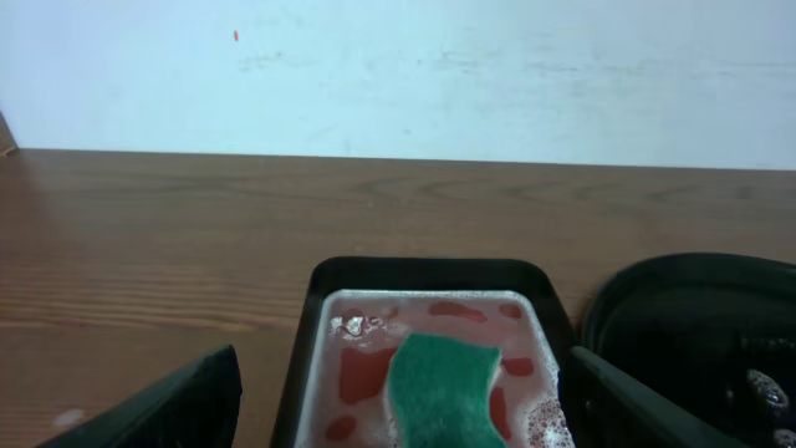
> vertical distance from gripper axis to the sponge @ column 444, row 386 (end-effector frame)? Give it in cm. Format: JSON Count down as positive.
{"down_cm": 12.2}
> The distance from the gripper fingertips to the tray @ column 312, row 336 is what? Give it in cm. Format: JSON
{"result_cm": 21.3}
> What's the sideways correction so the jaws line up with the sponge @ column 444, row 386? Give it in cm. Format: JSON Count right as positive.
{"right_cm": 2.6}
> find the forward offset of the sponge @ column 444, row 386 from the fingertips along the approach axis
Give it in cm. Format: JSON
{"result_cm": 10.4}
